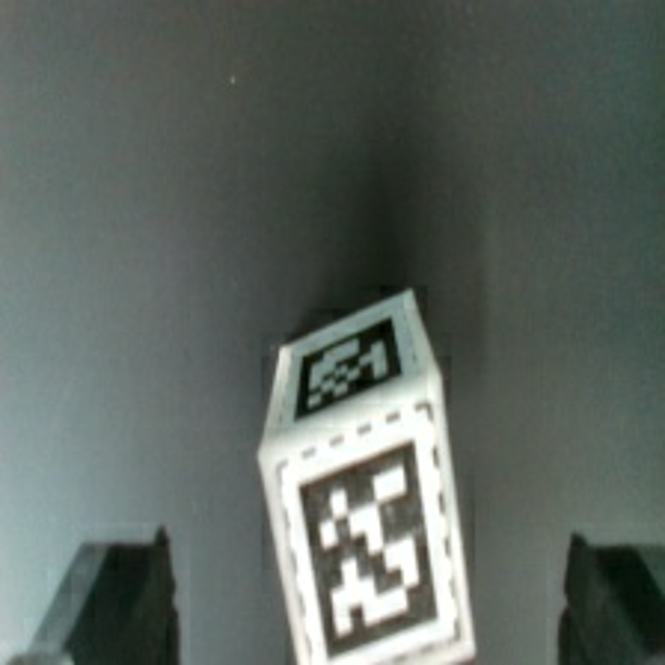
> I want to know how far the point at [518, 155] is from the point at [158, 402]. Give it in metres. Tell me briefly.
Between the point at [518, 155] and the point at [158, 402], the distance is 0.085 metres.
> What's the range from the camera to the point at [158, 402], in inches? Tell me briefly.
The camera sees the point at [158, 402] at a depth of 4.2 inches.
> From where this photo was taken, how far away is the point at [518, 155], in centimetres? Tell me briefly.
Looking through the camera, the point at [518, 155] is about 9.9 centimetres away.
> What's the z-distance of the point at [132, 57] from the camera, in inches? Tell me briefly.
Seen from the camera, the point at [132, 57] lies at a depth of 3.8 inches.
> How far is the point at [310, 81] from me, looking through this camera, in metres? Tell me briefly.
The point at [310, 81] has a depth from the camera of 0.097 metres.
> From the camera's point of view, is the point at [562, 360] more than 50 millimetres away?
Yes
